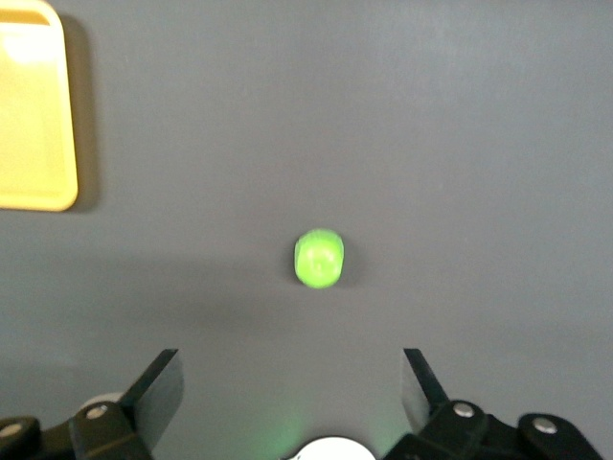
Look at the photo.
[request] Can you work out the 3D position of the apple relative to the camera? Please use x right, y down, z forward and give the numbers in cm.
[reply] [1.4, 3.5, 48.4]
